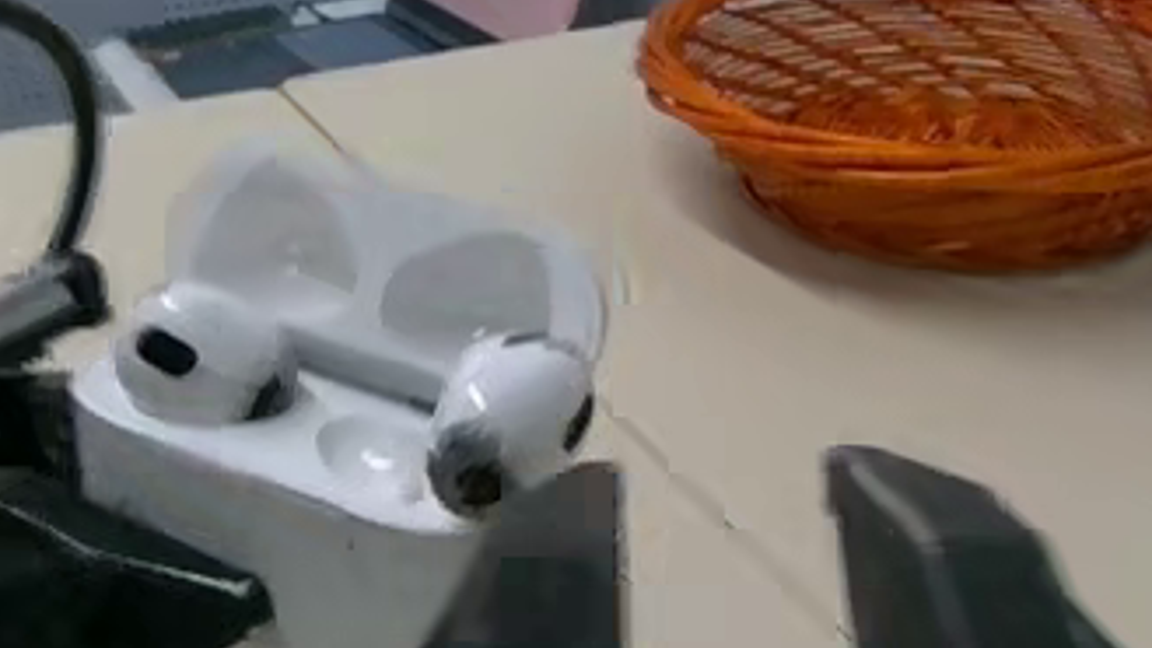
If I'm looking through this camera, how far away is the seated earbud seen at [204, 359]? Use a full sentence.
The range from the camera to the seated earbud seen at [204, 359] is 16 centimetres.
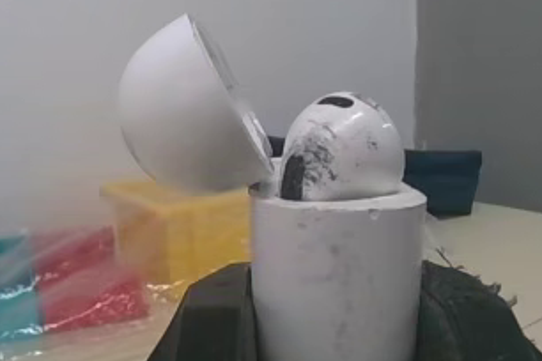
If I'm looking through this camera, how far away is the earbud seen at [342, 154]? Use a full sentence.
The range from the camera to the earbud seen at [342, 154] is 8 centimetres.
